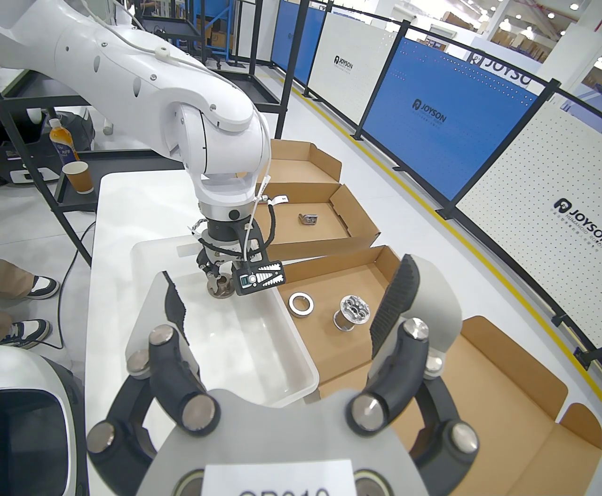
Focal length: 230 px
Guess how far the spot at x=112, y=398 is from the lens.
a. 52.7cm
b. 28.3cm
b
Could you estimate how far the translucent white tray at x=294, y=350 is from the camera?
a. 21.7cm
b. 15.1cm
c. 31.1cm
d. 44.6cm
c
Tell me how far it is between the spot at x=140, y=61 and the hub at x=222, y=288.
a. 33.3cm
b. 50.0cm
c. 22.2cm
a
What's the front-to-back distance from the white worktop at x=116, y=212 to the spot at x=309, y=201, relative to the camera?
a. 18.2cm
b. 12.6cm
a
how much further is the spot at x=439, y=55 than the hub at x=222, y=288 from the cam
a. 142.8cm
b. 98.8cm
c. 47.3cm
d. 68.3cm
d
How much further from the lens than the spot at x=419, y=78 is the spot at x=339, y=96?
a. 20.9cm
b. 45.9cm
b
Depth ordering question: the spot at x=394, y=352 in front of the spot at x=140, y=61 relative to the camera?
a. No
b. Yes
b
